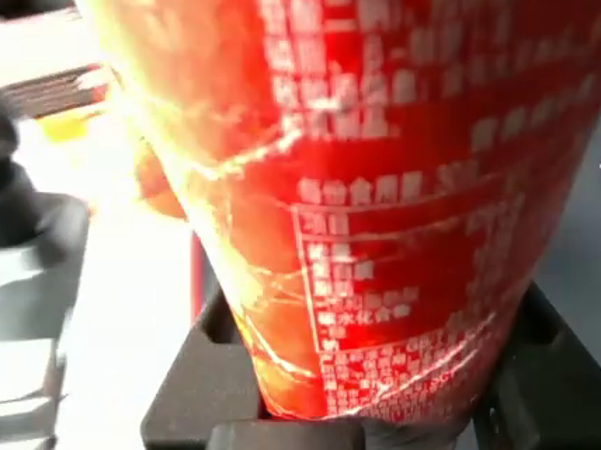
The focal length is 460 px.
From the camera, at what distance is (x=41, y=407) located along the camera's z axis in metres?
0.39

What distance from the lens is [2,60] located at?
0.62 meters

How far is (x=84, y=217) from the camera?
0.53 metres

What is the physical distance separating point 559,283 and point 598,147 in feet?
0.39

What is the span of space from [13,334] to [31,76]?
378mm

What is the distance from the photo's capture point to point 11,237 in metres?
0.48

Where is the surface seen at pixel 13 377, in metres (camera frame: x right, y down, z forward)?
(-0.238, 0.127, 0.399)

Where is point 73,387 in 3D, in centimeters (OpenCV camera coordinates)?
(-19.6, 14.1, 41.3)

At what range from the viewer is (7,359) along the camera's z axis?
0.41 m

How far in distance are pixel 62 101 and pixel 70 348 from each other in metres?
0.40

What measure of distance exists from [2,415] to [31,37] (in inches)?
18.22

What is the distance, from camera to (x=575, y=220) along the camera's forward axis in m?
0.31

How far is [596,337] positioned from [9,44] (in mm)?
707

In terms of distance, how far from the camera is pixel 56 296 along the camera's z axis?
46.1 cm

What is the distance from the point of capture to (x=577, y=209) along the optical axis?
315mm

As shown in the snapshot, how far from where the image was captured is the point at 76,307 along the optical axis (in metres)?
0.47

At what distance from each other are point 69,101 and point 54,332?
37.8cm

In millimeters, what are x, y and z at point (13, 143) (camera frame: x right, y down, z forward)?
(-261, -75, 436)
